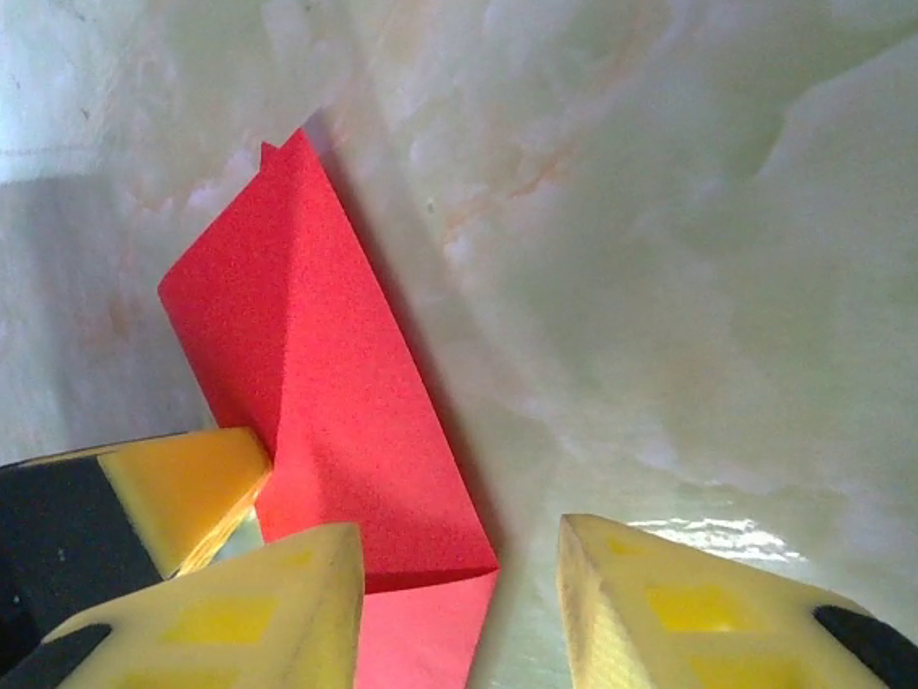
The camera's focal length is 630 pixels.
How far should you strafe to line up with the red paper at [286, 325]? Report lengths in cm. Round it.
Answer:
4 cm to the left
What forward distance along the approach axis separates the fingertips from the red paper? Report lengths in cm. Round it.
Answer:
7 cm
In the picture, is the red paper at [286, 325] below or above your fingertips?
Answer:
above
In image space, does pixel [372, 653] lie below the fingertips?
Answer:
yes
